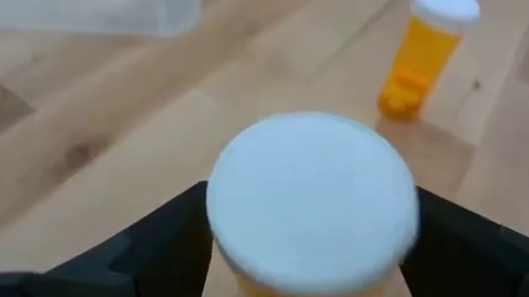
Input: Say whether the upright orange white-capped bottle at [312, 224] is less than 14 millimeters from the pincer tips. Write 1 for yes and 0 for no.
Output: 0
